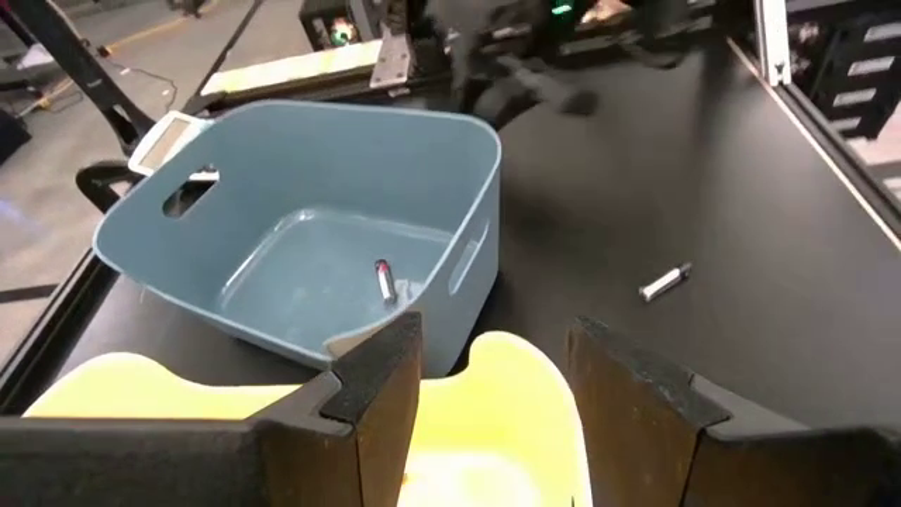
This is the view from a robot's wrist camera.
To be in line with the blue bin at (355, 185), the fingertips should slide 10.4 centimeters left.
In this image, the depth of the blue bin at (355, 185) is roughly 42.7 centimeters.
